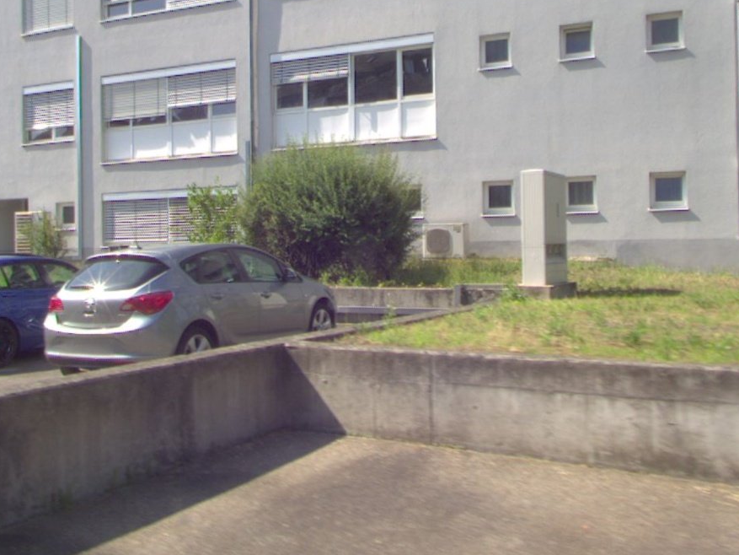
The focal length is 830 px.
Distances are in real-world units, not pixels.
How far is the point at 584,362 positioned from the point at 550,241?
634cm

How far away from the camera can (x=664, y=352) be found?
5.68m

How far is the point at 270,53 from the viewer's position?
1996 centimetres

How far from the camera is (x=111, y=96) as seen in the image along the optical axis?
71.8 feet

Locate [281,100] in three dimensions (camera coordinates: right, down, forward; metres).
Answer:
(-2.23, -4.25, 20.43)

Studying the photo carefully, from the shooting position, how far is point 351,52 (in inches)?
756

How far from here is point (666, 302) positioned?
10.7m

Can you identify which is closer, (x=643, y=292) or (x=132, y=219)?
(x=643, y=292)

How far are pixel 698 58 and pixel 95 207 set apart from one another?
597 inches

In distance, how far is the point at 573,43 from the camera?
17.6 metres

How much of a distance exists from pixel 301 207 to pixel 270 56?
287 inches

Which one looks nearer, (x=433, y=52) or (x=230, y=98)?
(x=433, y=52)

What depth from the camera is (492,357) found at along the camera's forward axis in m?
5.82

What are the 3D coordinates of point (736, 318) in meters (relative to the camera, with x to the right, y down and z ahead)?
(3.58, 0.37, 8.48)

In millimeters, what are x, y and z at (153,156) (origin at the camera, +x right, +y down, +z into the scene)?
(-5763, -3100, 21526)

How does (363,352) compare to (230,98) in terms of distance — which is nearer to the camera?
(363,352)

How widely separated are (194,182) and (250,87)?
2.79 m

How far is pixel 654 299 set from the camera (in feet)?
36.0

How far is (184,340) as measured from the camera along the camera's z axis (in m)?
8.36

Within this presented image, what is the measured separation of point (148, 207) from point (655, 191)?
12432 millimetres

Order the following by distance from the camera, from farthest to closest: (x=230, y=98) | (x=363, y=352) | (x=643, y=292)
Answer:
(x=230, y=98)
(x=643, y=292)
(x=363, y=352)

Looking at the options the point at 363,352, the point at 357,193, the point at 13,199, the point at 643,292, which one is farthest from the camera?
the point at 13,199

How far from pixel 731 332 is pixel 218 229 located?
41.7 ft
